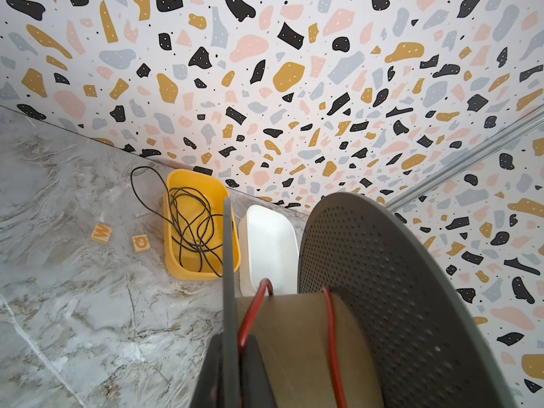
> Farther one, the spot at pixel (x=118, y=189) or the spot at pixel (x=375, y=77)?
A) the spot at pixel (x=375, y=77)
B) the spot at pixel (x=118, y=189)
A)
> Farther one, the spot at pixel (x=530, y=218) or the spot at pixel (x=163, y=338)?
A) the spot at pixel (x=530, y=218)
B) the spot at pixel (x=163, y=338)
A)
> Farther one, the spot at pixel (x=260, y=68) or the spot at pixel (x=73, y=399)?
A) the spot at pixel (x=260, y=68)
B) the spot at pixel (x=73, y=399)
A)
